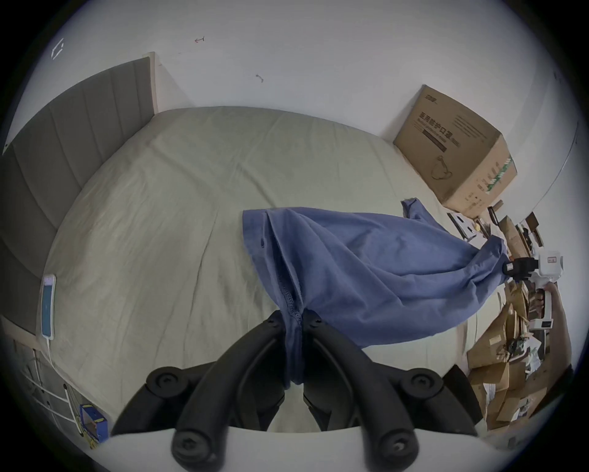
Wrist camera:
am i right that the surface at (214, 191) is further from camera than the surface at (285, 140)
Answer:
no
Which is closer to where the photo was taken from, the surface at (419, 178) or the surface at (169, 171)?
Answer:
the surface at (169, 171)
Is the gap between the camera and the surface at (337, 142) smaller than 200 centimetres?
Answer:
yes
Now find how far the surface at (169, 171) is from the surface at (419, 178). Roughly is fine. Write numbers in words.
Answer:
one hundred four centimetres
